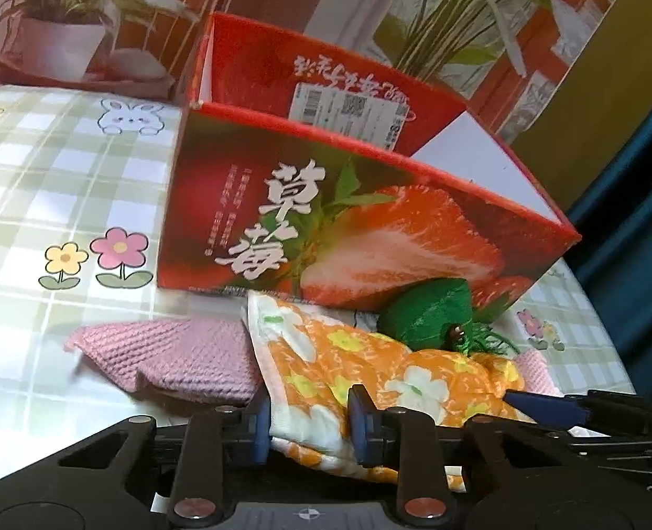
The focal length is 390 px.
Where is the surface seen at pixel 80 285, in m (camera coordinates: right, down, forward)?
(-0.149, 0.010, 0.205)

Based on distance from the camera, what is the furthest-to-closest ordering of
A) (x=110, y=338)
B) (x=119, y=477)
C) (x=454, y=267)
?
1. (x=454, y=267)
2. (x=110, y=338)
3. (x=119, y=477)

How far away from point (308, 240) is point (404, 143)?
0.875 ft

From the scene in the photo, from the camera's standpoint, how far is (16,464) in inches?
4.82

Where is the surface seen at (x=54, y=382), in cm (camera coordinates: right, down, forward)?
(-14.1, 5.8, 16.0)

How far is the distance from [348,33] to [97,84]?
341 mm

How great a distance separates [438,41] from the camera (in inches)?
18.78

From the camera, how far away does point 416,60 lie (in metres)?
0.503

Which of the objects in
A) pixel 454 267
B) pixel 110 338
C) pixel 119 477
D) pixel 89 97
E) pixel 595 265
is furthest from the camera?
pixel 595 265

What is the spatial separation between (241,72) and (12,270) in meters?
0.265

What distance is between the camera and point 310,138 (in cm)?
17.5

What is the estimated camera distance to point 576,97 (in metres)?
0.537

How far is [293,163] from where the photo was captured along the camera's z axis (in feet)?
0.601

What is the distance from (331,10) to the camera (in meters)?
0.431

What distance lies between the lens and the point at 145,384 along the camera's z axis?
177mm

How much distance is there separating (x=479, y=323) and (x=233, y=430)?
0.299 meters

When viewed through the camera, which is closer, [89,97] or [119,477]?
[119,477]

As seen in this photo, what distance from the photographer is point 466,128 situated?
401 millimetres

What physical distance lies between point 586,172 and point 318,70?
0.620 meters

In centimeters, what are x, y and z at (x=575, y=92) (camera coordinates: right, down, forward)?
(43.3, -30.9, 53.1)

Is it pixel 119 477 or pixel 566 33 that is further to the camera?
pixel 566 33

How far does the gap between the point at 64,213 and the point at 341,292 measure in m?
0.208

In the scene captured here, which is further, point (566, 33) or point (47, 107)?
point (566, 33)
